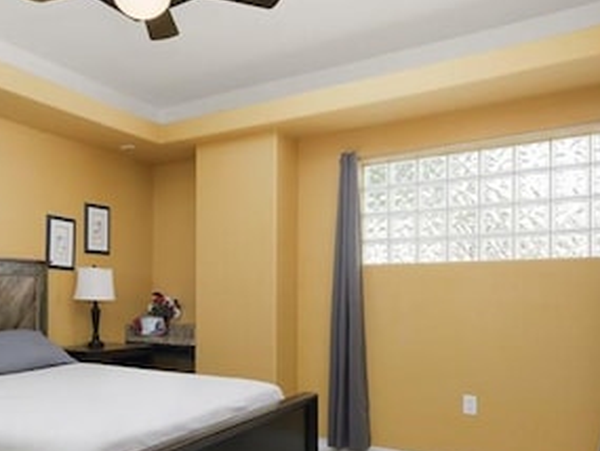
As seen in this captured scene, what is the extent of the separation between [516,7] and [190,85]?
218 cm

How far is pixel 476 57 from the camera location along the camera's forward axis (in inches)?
141

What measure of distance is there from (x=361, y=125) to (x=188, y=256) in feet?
6.06

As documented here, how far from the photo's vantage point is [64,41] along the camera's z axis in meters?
3.51

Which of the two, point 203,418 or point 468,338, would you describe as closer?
point 203,418

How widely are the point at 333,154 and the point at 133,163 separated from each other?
184 centimetres

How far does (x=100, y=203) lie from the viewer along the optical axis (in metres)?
4.58

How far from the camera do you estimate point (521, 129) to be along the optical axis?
393 centimetres

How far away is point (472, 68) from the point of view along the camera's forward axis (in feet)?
11.7

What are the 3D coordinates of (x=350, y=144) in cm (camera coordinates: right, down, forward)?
(33, -58, 444)

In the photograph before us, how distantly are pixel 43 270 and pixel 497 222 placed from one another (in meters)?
3.16

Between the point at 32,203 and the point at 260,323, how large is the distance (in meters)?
1.91

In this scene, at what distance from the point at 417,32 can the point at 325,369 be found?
2381 mm

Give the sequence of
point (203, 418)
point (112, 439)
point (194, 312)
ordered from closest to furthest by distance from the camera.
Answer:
point (112, 439) → point (203, 418) → point (194, 312)

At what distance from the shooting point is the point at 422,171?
4.27 m

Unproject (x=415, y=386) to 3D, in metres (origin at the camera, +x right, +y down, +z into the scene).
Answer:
(0.76, 1.13, 3.99)

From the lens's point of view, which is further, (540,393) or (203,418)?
(540,393)

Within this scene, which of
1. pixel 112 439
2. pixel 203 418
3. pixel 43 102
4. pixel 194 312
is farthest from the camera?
pixel 194 312

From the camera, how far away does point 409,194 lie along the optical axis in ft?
14.0

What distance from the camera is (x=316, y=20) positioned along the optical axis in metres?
3.50

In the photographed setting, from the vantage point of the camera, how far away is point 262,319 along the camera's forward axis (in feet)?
13.7

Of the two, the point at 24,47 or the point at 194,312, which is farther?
the point at 194,312

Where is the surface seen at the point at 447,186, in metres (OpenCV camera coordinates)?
(0.95, -0.24, 4.15)
